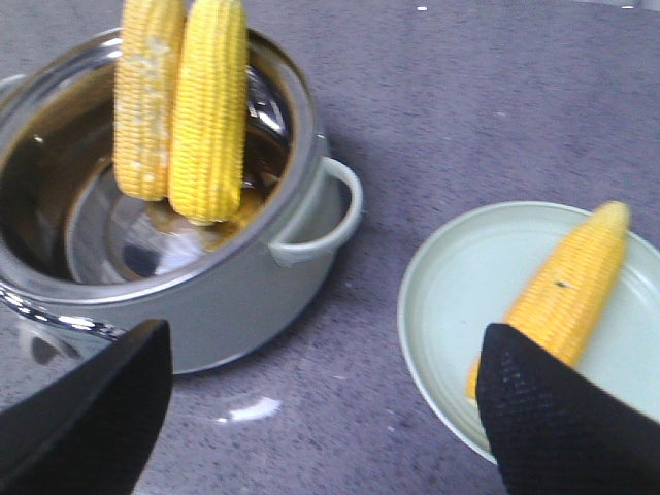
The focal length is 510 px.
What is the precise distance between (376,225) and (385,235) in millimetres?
13

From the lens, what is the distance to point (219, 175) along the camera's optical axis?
1.161 feet

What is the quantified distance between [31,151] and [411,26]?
408mm

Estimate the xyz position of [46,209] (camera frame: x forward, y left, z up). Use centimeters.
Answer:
(37.6, 20.7, 1.5)

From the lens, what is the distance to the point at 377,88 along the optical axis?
0.529m

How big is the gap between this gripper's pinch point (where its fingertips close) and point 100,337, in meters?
0.210

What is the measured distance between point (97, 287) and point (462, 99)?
1.241ft

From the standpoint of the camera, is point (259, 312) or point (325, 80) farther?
point (325, 80)

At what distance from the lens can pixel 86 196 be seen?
407 millimetres

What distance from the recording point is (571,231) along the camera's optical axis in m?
0.364

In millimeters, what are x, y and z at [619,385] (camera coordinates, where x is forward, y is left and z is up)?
(339, -187, -101)

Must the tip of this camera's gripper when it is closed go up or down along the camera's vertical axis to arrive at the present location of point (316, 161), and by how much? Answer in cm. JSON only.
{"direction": "up", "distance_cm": 7.2}

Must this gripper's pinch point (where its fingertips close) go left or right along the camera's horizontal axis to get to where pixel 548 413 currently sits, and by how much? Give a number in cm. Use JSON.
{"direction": "right", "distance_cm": 3.8}

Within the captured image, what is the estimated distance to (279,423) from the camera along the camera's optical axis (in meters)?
0.355

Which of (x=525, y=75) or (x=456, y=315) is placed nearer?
(x=456, y=315)

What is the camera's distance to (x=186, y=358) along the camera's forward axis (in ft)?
1.076

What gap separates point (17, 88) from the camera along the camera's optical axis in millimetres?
369

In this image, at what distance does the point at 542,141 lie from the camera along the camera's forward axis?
0.468m

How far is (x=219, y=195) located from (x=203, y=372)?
13.3 centimetres

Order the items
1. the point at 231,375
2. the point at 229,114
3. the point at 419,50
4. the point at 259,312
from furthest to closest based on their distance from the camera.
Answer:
the point at 419,50, the point at 231,375, the point at 229,114, the point at 259,312

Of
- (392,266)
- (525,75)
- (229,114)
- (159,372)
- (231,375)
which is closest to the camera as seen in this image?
(159,372)

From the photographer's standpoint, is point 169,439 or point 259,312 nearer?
point 259,312

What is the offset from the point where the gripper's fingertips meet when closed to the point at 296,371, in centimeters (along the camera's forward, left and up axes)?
(25.4, 2.6, -7.3)

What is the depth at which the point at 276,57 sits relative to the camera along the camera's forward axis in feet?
1.199

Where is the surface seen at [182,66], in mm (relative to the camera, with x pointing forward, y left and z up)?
(351, 102, 112)

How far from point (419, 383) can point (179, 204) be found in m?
0.202

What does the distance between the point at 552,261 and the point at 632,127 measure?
206 millimetres
